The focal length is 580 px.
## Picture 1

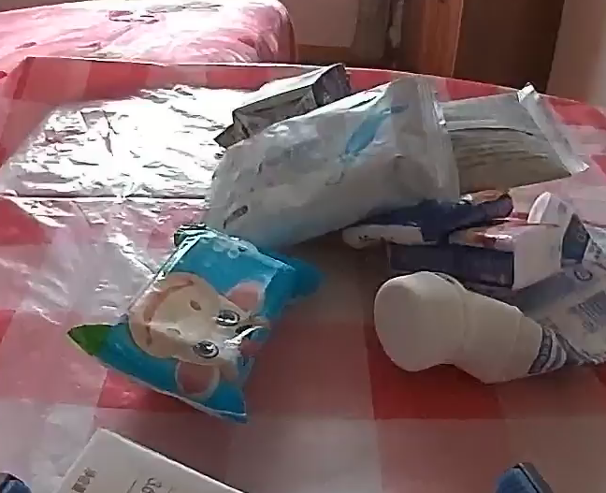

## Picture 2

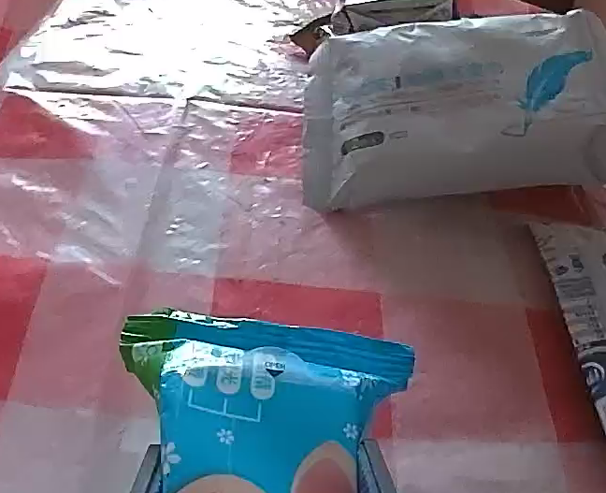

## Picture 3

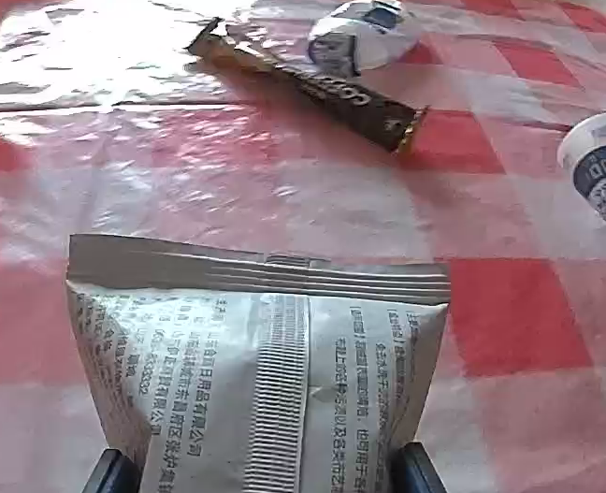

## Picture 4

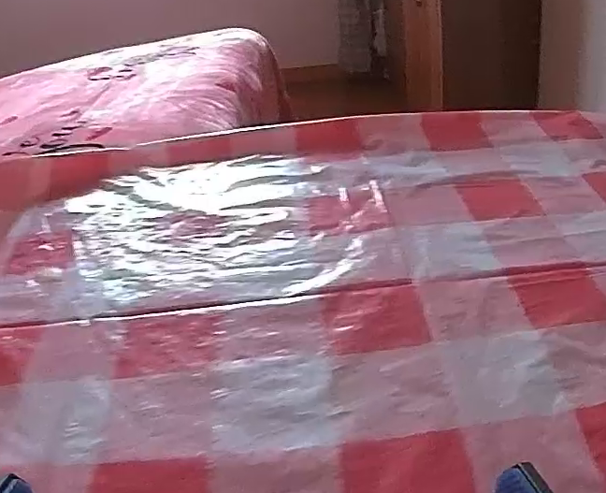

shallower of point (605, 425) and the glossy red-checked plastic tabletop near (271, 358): point (605, 425)
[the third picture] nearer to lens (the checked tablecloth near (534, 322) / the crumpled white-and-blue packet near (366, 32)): the checked tablecloth
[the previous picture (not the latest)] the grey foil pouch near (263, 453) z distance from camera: 100mm
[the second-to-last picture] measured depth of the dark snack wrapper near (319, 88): 281mm
